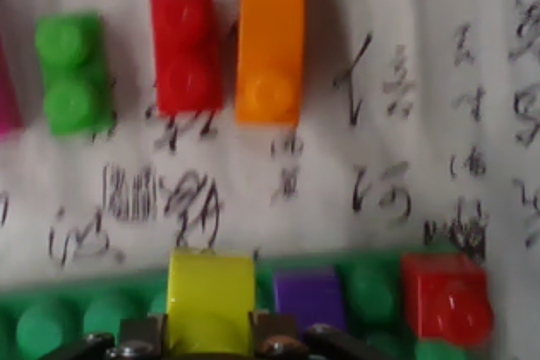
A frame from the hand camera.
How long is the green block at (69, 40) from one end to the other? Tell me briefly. Probably 5.8 centimeters.
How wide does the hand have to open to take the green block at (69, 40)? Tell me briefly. Maybe 3.2 centimeters.
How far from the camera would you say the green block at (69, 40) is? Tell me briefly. Its depth is about 36.7 centimeters.
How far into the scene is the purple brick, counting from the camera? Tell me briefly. 36.8 centimeters from the camera.
